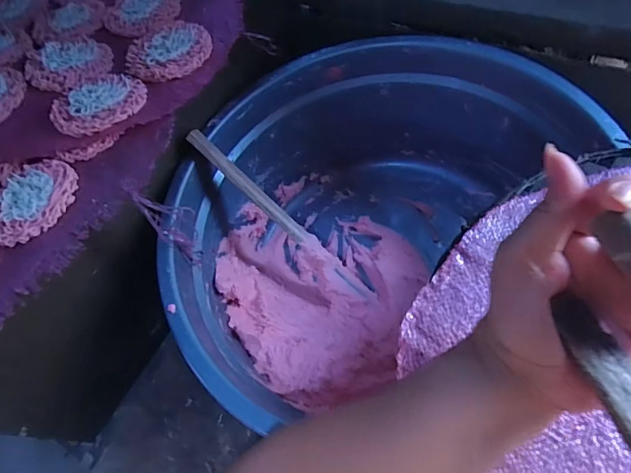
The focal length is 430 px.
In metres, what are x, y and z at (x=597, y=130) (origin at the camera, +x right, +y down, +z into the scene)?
(0.247, -0.092, 0.379)

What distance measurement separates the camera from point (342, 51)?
0.467 meters

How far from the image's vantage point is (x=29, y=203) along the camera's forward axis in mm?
337

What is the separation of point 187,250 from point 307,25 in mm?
305

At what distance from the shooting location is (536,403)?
206mm

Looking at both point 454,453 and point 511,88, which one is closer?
point 454,453

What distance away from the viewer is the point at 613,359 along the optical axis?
19.5 cm

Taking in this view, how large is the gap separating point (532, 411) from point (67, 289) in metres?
0.354

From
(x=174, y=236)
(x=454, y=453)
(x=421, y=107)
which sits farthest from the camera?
(x=421, y=107)

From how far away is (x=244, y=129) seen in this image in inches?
18.79

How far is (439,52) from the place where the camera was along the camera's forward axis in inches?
18.04

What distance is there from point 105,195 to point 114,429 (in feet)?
1.004

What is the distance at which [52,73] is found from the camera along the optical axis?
0.404 m

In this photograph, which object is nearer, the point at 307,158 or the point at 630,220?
the point at 630,220

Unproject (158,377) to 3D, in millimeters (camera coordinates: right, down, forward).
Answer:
(-184, 165, 507)

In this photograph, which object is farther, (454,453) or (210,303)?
(210,303)

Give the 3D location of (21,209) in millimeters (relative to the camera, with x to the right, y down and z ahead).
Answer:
(-227, -21, 335)

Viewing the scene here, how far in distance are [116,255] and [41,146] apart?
0.114m

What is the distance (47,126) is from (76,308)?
159 mm

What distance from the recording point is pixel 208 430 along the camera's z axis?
19.08 inches

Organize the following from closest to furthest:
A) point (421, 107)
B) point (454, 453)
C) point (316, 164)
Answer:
1. point (454, 453)
2. point (421, 107)
3. point (316, 164)

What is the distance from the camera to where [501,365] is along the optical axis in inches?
8.20

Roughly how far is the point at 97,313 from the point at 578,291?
397mm
